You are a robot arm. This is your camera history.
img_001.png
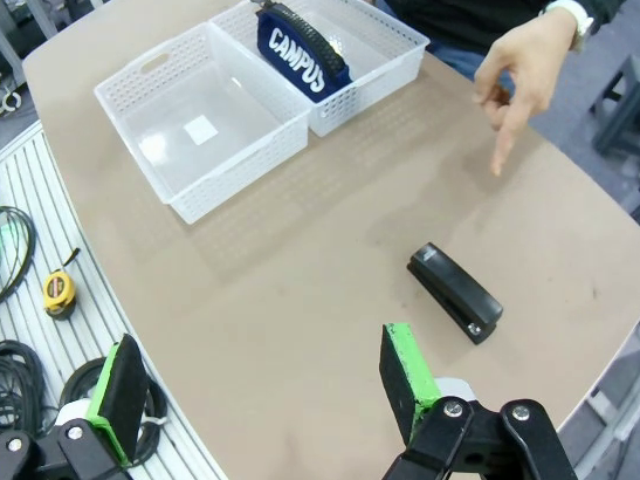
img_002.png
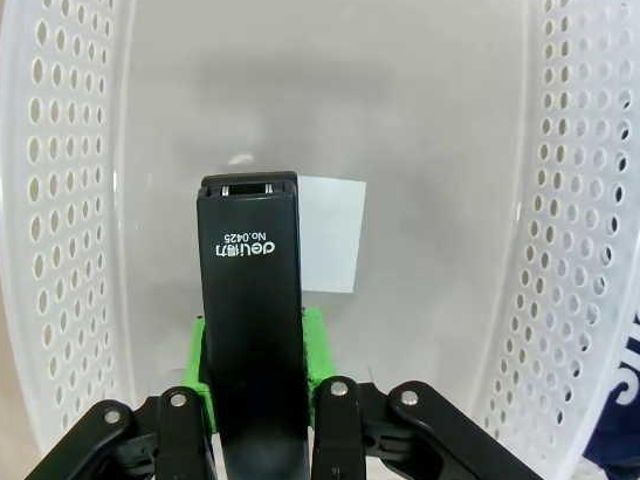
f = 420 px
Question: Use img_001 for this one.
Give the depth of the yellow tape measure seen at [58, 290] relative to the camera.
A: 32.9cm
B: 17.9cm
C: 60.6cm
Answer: C

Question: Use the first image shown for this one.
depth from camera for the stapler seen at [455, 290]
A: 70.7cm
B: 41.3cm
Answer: B

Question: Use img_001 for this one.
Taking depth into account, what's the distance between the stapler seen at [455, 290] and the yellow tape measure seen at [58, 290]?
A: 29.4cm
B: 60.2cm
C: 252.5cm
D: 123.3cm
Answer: B

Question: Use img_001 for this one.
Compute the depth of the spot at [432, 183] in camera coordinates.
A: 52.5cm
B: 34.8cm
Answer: A

